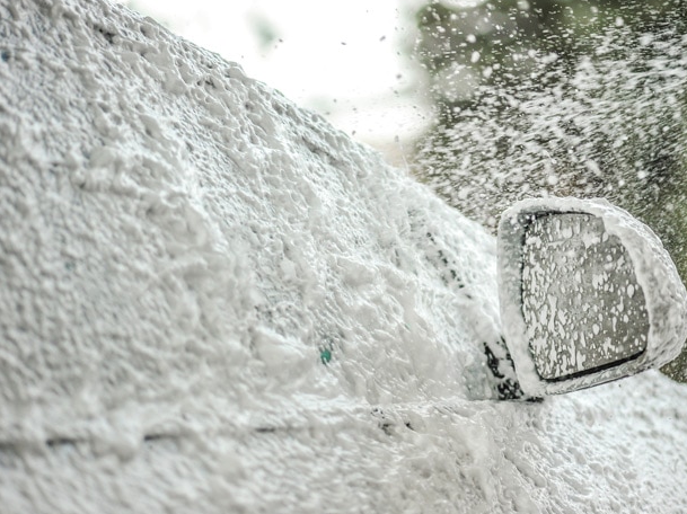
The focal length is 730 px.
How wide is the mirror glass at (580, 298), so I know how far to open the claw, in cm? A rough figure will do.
15 cm

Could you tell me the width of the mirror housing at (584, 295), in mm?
193 mm

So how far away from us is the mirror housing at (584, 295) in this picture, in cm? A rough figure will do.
68 cm

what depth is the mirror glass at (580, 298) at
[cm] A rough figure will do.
68 cm

